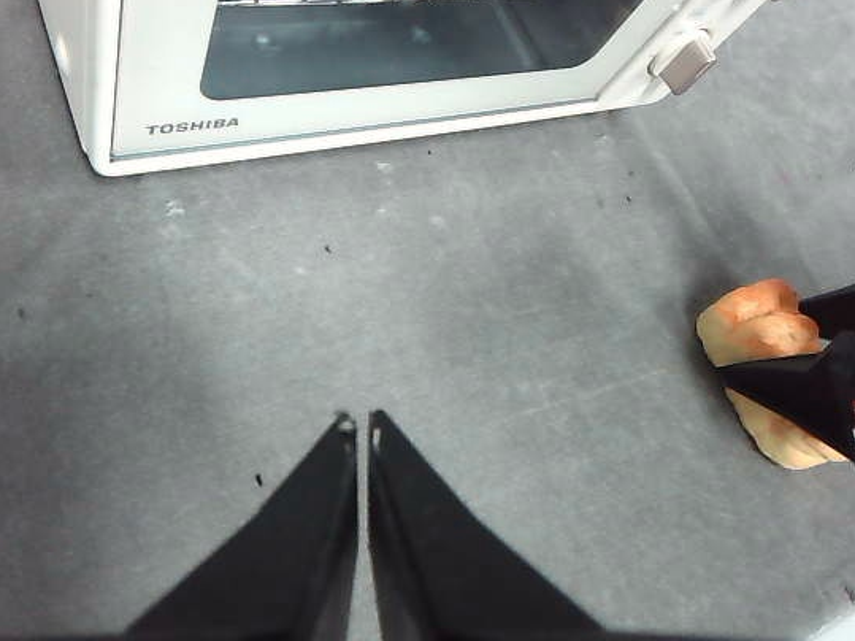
### Is the bread near x=757, y=332 within a radius of 20 cm around the gripper fingertips? (yes/no)
no

